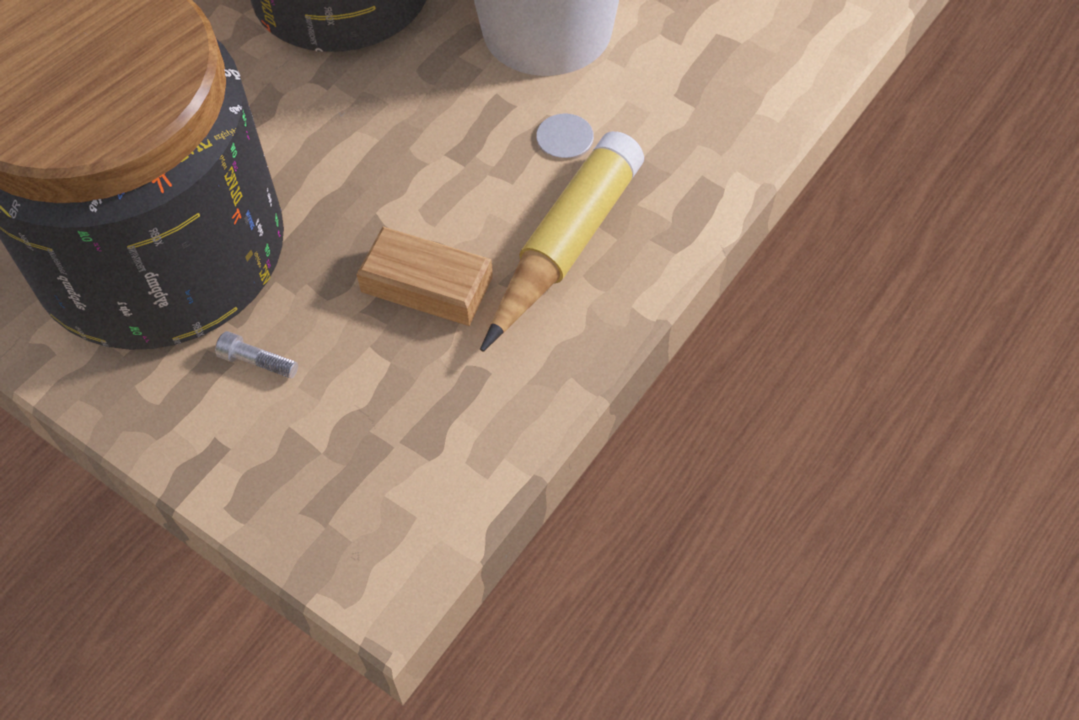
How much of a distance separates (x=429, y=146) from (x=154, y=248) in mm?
128

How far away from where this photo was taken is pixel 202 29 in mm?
391

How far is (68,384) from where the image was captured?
1.439ft

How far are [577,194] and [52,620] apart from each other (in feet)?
2.785

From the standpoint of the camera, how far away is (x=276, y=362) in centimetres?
43.3

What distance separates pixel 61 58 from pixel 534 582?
814 mm

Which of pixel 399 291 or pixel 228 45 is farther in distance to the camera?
pixel 228 45

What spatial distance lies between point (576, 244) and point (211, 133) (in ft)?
0.417

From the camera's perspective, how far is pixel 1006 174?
1355 mm

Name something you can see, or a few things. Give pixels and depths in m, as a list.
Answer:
- bolt (253, 355): 0.434 m
- block (425, 276): 0.441 m

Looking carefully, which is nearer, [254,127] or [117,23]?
[117,23]

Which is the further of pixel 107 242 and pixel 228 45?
pixel 228 45

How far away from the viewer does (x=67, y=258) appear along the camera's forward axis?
394mm

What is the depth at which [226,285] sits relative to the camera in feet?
1.408

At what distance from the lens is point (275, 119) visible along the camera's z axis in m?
0.496

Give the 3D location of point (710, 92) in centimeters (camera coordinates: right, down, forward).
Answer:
(6.5, -10.2, 49.9)

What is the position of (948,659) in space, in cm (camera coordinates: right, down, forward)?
(34.2, 25.0, 109.6)

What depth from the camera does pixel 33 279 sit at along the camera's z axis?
41.9 cm
